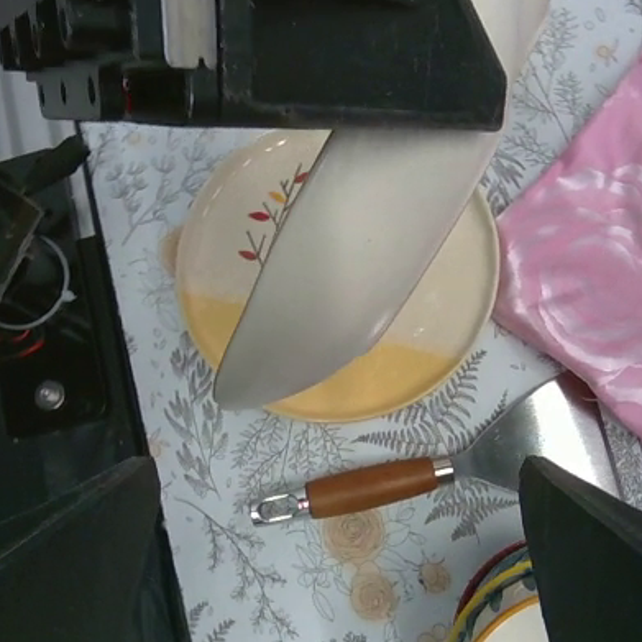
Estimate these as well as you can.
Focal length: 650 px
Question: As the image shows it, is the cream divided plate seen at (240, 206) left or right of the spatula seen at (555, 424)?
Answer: left

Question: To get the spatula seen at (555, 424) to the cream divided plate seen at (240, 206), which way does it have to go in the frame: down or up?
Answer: up

